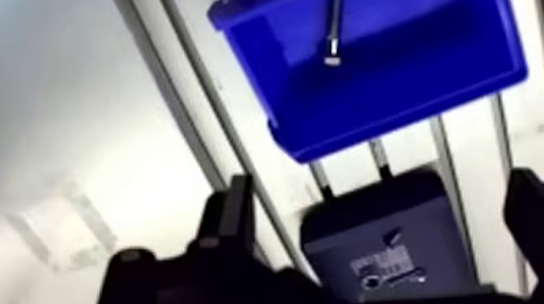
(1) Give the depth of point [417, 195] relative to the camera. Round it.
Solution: Around 39 centimeters
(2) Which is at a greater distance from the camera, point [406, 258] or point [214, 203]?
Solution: Point [406, 258]
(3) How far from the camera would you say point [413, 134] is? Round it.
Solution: Around 39 centimeters
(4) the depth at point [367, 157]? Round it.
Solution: Around 40 centimeters
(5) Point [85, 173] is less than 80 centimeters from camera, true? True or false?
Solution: True
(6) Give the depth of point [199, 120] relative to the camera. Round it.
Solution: Around 39 centimeters
